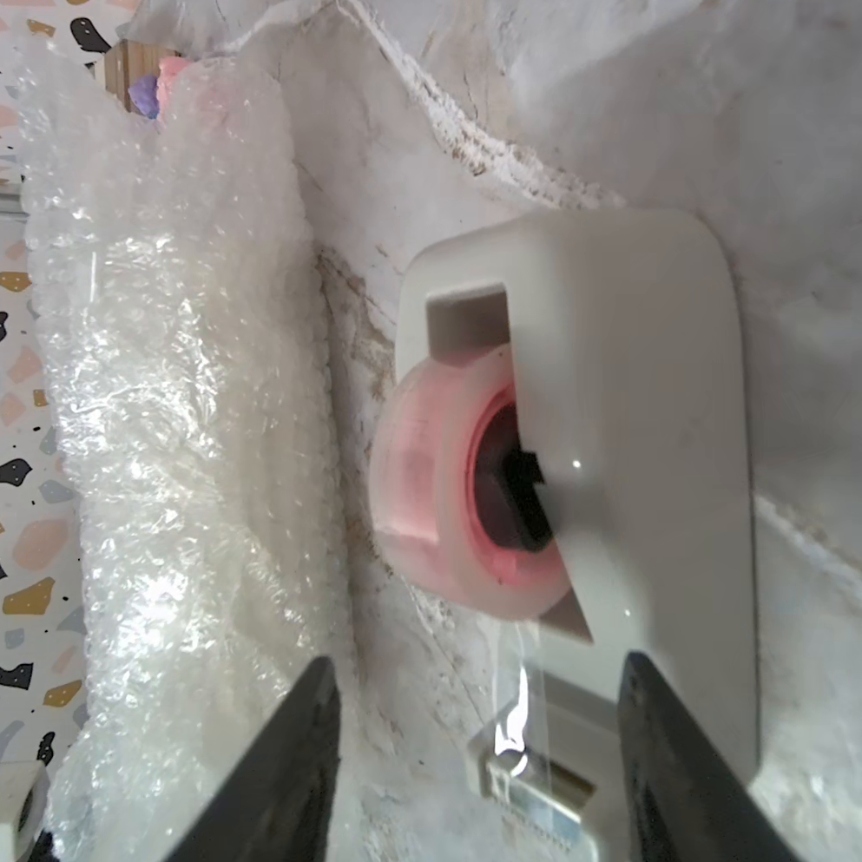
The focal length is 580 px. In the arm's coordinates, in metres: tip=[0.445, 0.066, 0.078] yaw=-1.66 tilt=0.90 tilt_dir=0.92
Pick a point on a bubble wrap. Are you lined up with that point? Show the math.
Bubble wrap: at (180, 311)
Going straight down, the gripper lands at: (581, 631)
Error right in the picture ~ -0.127 m
Error up in the picture ~ 0.059 m
Picture right, in the arm's axes = (cos(yaw), sin(yaw)) = (cos(-1.66), sin(-1.66)) = (-0.089, -0.996)
Picture up, in the arm's axes = (-sin(yaw), cos(yaw)) = (0.996, -0.089)
Move = error right * picture right + error up * picture up = -0.127 * (-0.089, -0.996) + 0.059 * (0.996, -0.089) = (0.070, 0.121) m
Target = tip + move = (0.445, 0.066) + (0.070, 0.121) = (0.515, 0.187) m
Length of the move = sqrt(0.070**2 + 0.121**2) = 0.140 m
Lined up (within 0.02 m)? 0.140 >= 0.02, so no
